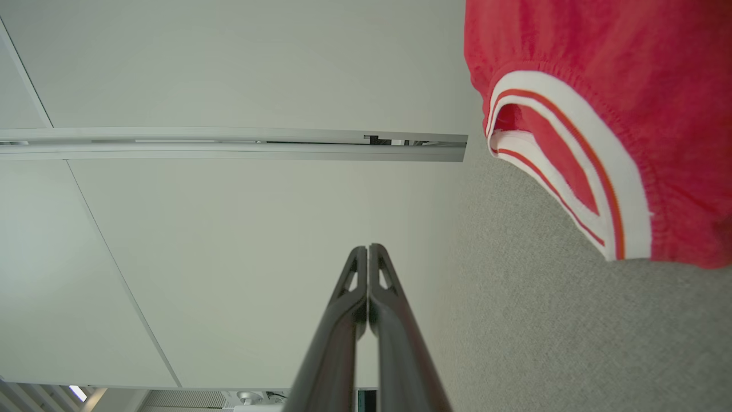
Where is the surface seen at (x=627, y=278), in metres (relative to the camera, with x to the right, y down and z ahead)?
(0.129, 0.025, 0.134)

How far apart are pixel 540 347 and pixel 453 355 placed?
19.4 centimetres

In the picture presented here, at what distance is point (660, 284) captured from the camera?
4.67 inches

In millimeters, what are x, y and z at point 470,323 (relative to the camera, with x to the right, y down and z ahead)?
(119, 106, 315)

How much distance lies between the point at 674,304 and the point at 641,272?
1.9 cm

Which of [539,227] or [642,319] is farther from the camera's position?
[539,227]

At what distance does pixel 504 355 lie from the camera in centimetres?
23.9

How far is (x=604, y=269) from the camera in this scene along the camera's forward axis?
0.482 ft

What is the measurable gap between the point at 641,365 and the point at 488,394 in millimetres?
173

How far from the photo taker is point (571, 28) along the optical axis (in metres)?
0.116

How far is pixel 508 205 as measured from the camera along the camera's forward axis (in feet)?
0.805

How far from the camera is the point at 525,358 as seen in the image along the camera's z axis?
210mm

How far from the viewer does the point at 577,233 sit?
0.547 ft

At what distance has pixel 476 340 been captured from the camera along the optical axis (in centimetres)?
30.0

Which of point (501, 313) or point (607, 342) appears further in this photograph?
point (501, 313)

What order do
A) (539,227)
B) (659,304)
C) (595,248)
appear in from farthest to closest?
(539,227) > (595,248) > (659,304)

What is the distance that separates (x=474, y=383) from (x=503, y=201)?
0.194 metres
